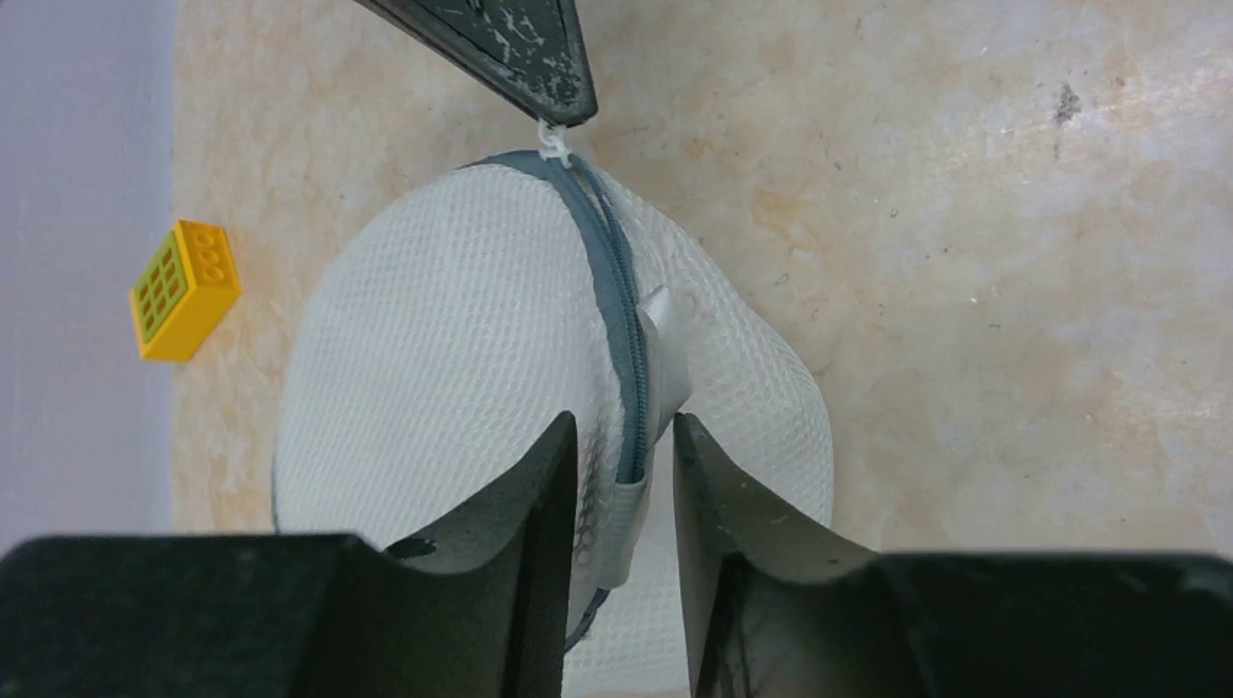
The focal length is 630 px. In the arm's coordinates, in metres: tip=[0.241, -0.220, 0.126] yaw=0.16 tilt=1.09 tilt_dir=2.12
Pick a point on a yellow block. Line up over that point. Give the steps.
Yellow block: at (186, 290)
Going straight down, the gripper lands at: (626, 430)
Gap right in the image ≈ -0.428 m
Gap up in the image ≈ 0.087 m
Image right, in the arm's axes = (cos(yaw), sin(yaw)) = (cos(0.16), sin(0.16)) = (0.987, 0.159)
Image up, in the arm's axes = (-sin(yaw), cos(yaw)) = (-0.159, 0.987)
Move = gap right × image right + gap up × image up = -0.428 × (0.987, 0.159) + 0.087 × (-0.159, 0.987) = (-0.436, 0.018) m
Target = tip + move = (0.241, -0.220) + (-0.436, 0.018) = (-0.195, -0.202) m
Length of the move = √((-0.436)² + 0.018²) = 0.436 m
Lined up to begin with (within 0.02 m)? 0.436 ≥ 0.02, so no
